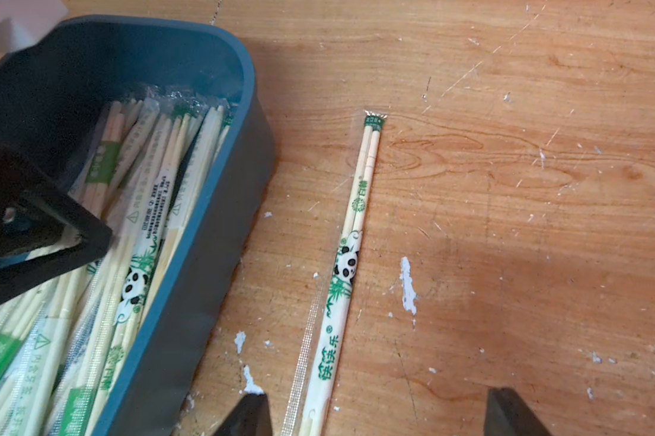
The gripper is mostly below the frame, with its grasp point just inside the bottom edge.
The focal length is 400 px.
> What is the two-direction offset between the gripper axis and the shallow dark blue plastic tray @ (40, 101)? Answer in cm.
21.2 cm left, then 2.1 cm up.
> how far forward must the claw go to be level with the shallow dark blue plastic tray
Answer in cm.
17.9 cm.
